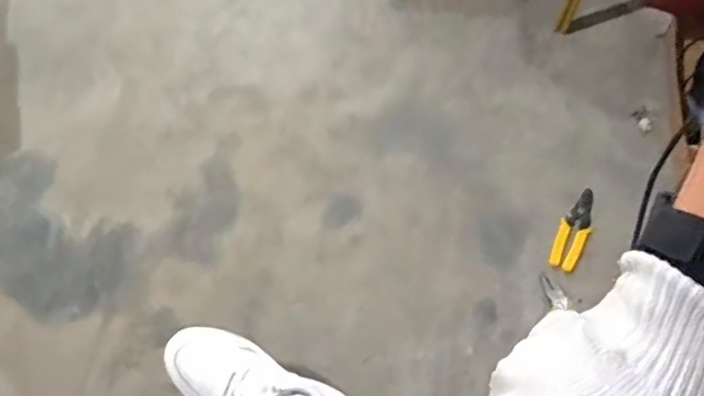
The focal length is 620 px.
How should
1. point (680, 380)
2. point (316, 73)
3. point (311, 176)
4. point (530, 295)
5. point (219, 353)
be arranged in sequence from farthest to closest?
point (316, 73) → point (311, 176) → point (530, 295) → point (219, 353) → point (680, 380)

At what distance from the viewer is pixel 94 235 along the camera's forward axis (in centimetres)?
111.9

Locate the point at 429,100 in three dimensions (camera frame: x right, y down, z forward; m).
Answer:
(0.151, -0.187, 1.203)

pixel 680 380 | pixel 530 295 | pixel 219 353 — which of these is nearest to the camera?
pixel 680 380

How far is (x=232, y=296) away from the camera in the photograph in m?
1.03

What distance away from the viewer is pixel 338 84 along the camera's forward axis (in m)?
1.35

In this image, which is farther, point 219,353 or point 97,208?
point 97,208

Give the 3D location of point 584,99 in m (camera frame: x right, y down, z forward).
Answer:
(0.471, -0.199, 1.238)

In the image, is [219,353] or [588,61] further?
[588,61]

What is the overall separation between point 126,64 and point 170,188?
1.122ft

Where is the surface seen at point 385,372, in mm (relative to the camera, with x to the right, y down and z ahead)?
(53, 276, 960)

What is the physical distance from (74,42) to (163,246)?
0.49 metres

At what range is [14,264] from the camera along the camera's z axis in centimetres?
105.5

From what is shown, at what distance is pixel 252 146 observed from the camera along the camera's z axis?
119.4cm

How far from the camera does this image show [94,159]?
4.216 ft

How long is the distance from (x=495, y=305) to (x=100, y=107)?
0.88 metres

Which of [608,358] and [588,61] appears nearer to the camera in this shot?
[608,358]

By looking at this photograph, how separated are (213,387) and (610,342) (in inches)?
25.05

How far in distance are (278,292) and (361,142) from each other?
35.2 cm

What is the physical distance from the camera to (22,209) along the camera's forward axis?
123.1 centimetres

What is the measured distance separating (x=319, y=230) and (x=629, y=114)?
64.8 cm

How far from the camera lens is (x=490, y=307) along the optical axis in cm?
101.5

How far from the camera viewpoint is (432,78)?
1222 millimetres
